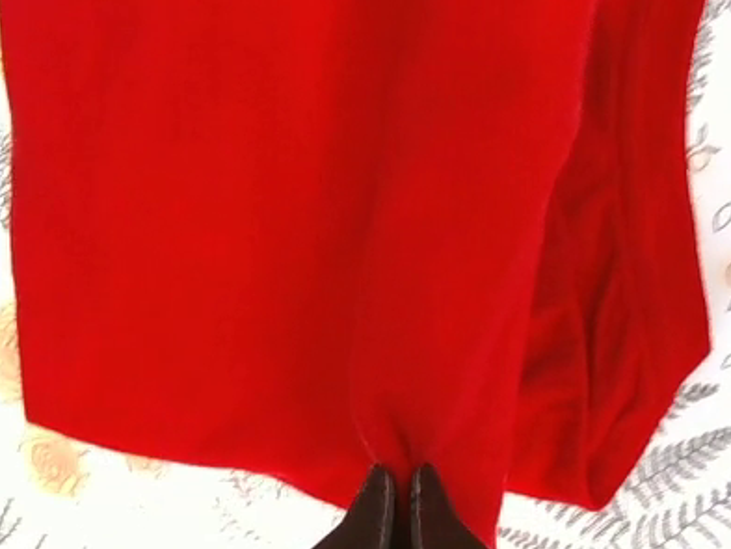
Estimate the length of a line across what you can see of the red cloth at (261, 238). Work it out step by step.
Real size ≈ 21.0 cm
Opposite edges: (13, 238), (692, 238)
Apparent size = 692 - 13 = 679 px
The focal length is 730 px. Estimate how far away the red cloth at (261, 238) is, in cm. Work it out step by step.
Distance = focal length * real size / apparent size = 730 * 21.0 / 679 = 22.6 cm
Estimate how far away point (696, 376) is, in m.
0.228
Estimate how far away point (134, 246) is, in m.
0.224
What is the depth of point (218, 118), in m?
0.210
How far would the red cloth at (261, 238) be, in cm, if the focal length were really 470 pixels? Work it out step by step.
Distance = focal length * real size / apparent size = 470 * 21.0 / 679 = 14.5 cm
